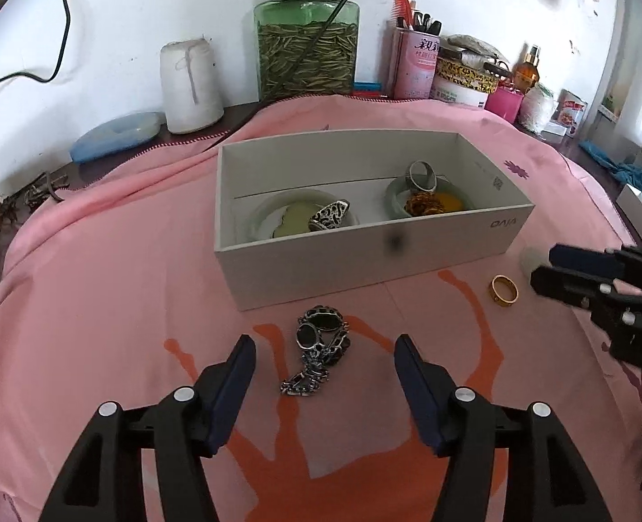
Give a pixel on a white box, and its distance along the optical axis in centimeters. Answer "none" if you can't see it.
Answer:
(370, 261), 13.3 cm
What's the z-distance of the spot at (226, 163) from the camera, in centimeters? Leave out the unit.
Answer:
16.1
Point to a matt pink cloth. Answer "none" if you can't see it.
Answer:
(98, 288)
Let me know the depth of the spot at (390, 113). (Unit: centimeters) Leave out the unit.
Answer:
29.4
